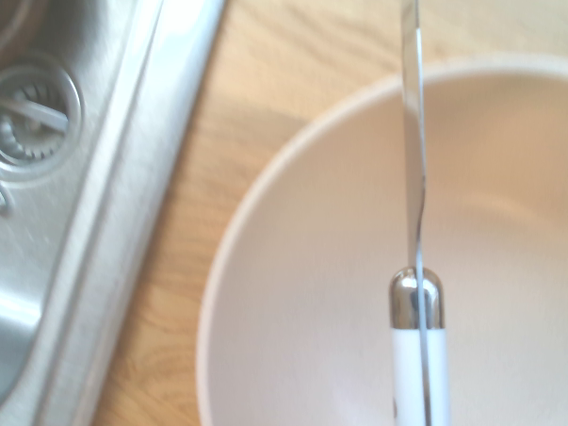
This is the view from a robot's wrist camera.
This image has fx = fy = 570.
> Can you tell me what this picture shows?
A utensil with a white handle and a metal blade, seen edge-on, is above a pale pinkish bowl on a wooden counter beside a metal sink.
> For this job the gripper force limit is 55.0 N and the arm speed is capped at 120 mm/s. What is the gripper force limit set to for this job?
55.0 N
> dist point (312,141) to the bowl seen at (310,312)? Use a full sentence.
In the real scene, point (312,141) and the bowl seen at (310,312) are separated by 7.7 cm, point to point.
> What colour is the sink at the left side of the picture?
Silver grey
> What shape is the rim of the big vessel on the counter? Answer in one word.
Round
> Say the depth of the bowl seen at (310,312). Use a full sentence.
The camera is separated from the bowl seen at (310,312) by 24.5 cm.
